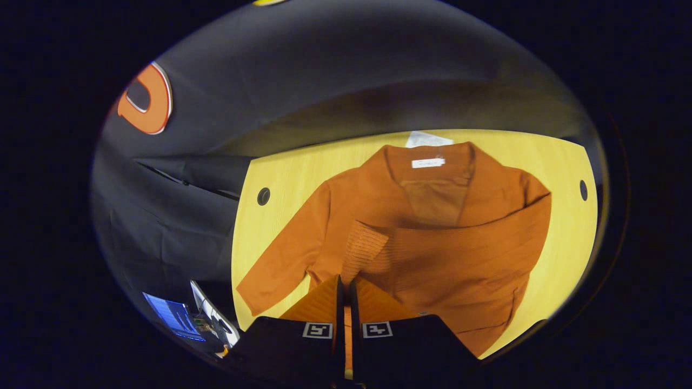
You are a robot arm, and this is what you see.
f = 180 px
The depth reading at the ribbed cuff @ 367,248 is fifteen centimetres.
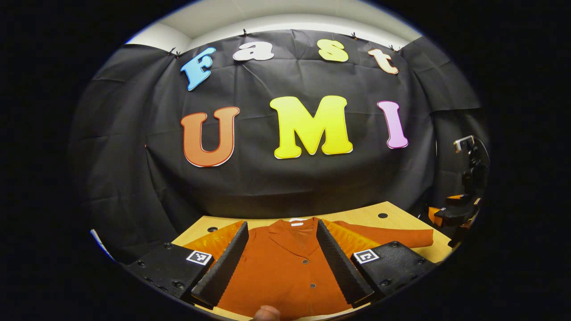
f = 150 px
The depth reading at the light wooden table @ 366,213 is fifty-six centimetres.
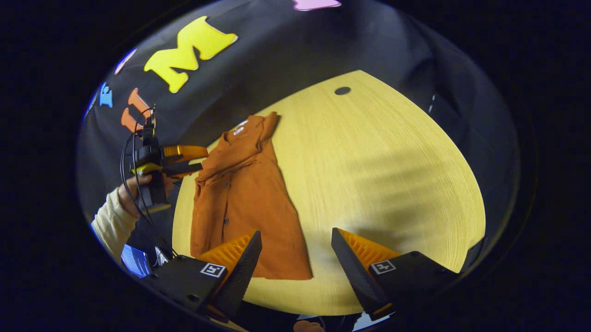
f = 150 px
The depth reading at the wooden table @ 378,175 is twenty-two centimetres.
